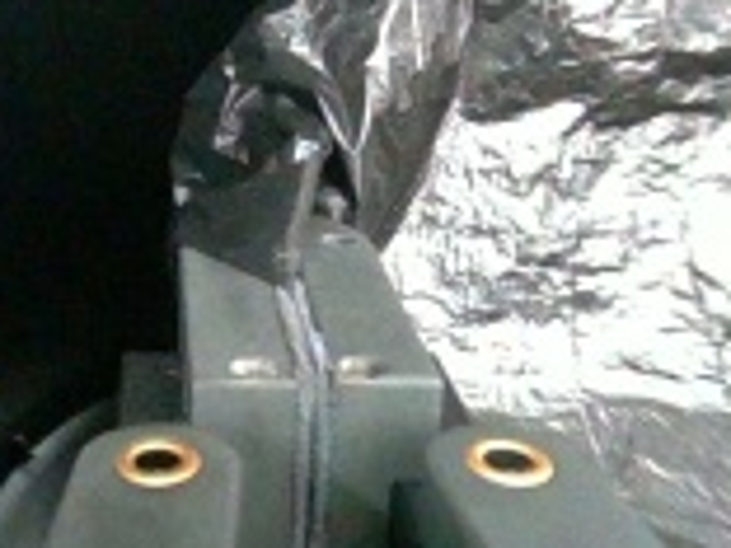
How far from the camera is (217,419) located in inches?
3.16

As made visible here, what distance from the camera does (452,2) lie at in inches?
4.98

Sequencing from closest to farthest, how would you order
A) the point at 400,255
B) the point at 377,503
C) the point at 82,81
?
the point at 377,503 → the point at 400,255 → the point at 82,81

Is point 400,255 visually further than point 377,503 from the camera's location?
Yes

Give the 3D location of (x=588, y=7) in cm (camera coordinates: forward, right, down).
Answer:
(13.3, 2.7, -3.4)

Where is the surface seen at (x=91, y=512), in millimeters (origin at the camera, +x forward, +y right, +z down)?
(65, -18, 16)

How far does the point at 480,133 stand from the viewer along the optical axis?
0.131 m

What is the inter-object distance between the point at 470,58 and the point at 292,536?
6.9cm

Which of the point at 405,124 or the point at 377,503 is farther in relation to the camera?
the point at 405,124

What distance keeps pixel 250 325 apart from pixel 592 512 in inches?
1.28

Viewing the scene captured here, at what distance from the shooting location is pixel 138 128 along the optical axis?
21.0 cm

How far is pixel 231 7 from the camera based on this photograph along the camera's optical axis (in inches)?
7.55

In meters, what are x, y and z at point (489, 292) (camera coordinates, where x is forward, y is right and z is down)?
(0.124, 0.014, 0.002)

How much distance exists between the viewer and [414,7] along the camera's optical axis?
0.123 metres

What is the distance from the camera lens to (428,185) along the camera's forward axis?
0.127 m

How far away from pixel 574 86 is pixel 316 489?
0.073 metres

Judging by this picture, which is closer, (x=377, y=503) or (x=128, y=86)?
(x=377, y=503)

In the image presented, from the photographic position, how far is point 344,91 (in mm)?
121

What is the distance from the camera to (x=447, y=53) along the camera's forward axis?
0.127m

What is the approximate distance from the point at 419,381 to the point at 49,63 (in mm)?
132

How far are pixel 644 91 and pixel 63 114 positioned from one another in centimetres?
11.3

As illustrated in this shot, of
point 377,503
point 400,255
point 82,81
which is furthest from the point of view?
point 82,81
